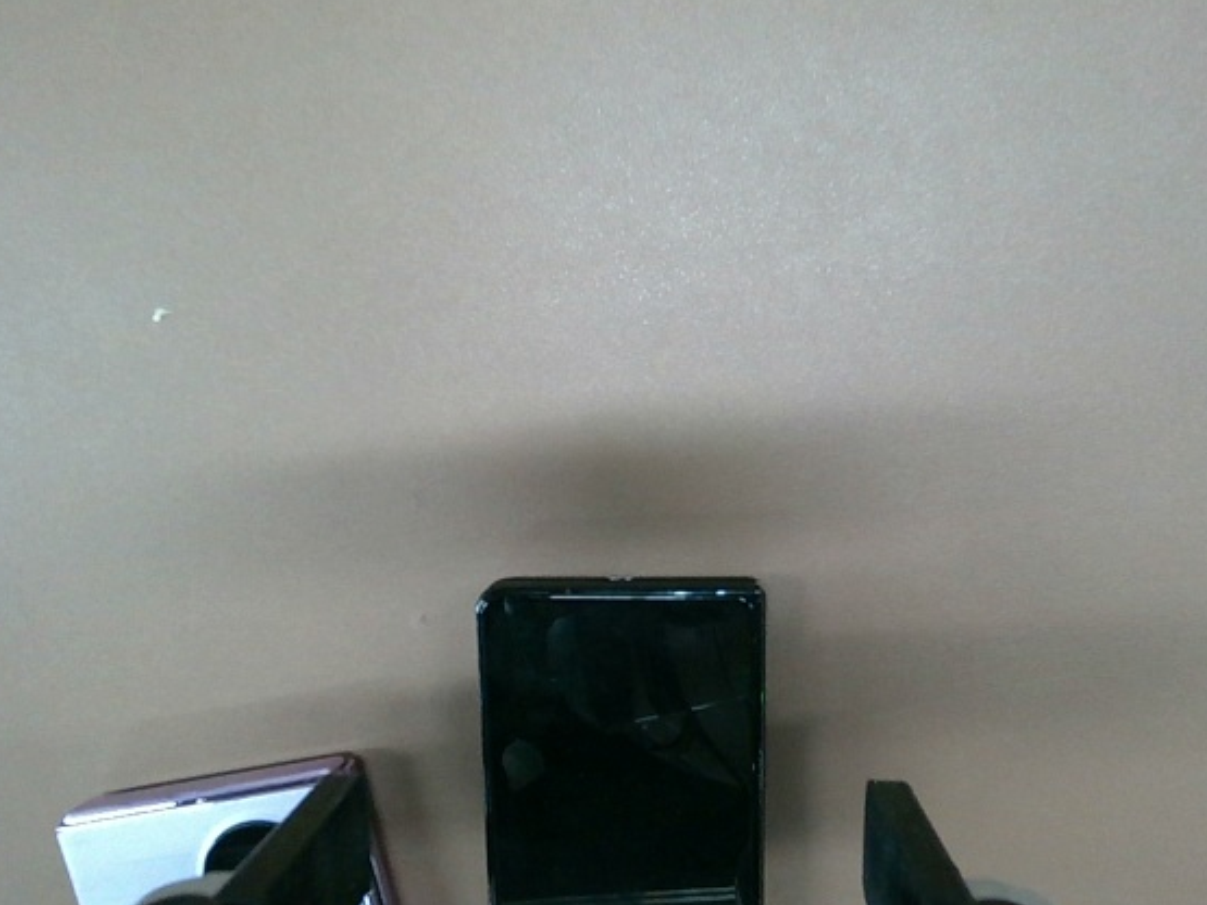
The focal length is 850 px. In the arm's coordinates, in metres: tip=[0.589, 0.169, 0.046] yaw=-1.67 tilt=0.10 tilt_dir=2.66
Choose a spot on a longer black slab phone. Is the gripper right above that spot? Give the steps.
Longer black slab phone: at (618, 682)
Going straight down, the gripper lands at: (636, 703)
Offset right in the image: about -0.004 m
Offset up in the image: about 0.005 m
Image right, in the arm's axes = (cos(yaw), sin(yaw)) = (cos(-1.67), sin(-1.67)) = (-0.099, -0.995)
Image up, in the arm's axes = (-sin(yaw), cos(yaw)) = (0.995, -0.099)
Move = offset right * image right + offset up * image up = -0.004 * (-0.099, -0.995) + 0.005 * (0.995, -0.099) = (0.005, 0.003) m
Goal = tip + move = (0.589, 0.169) + (0.005, 0.003) = (0.594, 0.172) m
Length of the move = sqrt(0.005^2 + 0.003^2) = 0.006 m
Lined up (within 0.02 m)? 0.006 < 0.02, so yes
